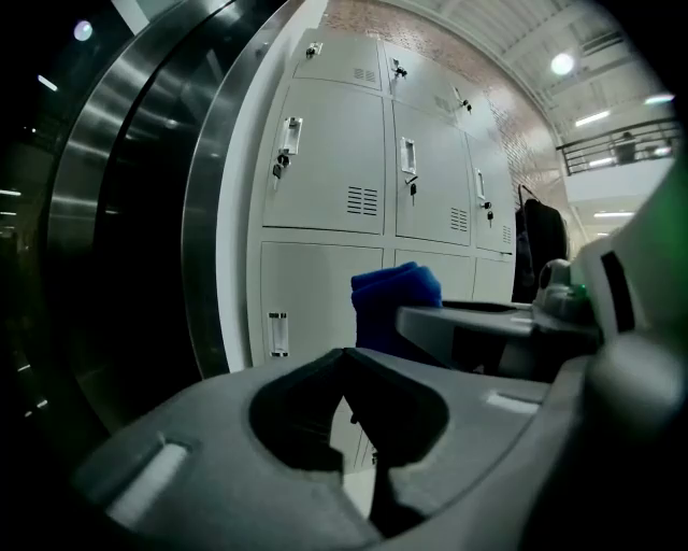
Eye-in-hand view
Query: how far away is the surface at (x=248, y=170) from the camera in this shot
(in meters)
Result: 0.289 meters
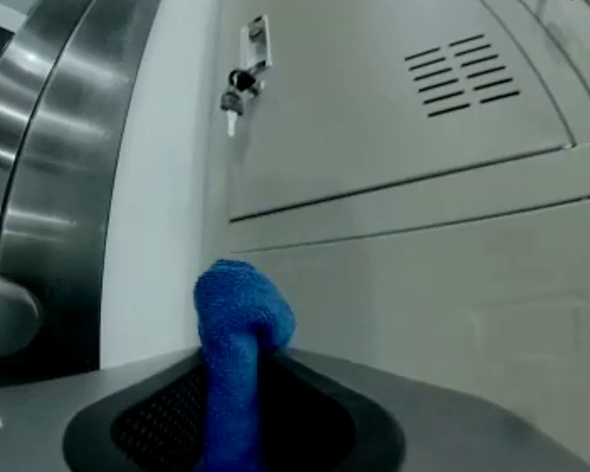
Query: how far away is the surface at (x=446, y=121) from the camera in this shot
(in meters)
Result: 0.150 meters
